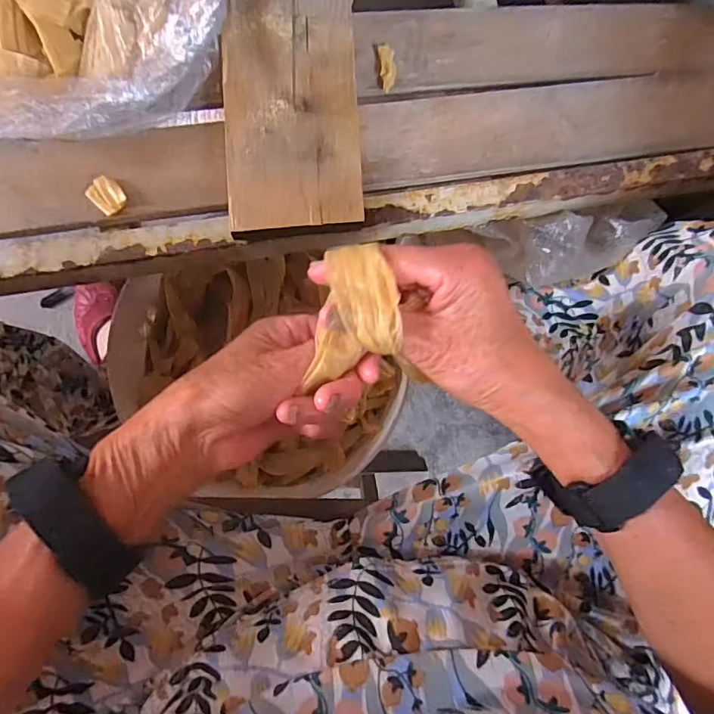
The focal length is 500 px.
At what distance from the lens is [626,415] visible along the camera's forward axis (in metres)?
0.316

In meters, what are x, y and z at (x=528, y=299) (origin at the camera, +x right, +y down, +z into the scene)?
(0.158, -0.053, 0.458)

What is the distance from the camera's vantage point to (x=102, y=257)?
317 millimetres

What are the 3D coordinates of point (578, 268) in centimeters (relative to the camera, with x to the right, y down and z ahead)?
(17.5, -7.0, 39.2)

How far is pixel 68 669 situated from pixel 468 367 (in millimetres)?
261

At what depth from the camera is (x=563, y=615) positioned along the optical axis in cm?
26.9

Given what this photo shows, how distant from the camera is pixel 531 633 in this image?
10.25 inches

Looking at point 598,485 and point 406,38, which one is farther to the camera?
point 406,38

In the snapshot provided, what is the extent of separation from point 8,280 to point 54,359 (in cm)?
13.1

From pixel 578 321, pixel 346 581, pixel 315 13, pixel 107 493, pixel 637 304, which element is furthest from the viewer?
pixel 578 321

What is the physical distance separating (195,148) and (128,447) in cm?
20.9

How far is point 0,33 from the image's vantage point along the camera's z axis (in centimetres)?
29.5

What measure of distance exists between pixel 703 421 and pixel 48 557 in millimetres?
364

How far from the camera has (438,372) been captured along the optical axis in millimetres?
246

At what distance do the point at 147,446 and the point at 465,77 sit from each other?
1.078 ft

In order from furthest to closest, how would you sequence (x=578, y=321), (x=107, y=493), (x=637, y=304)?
(x=578, y=321) → (x=637, y=304) → (x=107, y=493)

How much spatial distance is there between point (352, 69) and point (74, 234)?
0.211 metres

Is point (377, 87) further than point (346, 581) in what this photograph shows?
Yes

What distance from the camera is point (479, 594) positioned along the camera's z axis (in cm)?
27.0

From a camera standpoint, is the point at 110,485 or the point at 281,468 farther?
the point at 281,468

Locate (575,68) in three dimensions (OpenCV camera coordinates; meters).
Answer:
(0.165, -0.217, 0.373)

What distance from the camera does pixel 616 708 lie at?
0.693ft

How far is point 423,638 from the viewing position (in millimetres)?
240
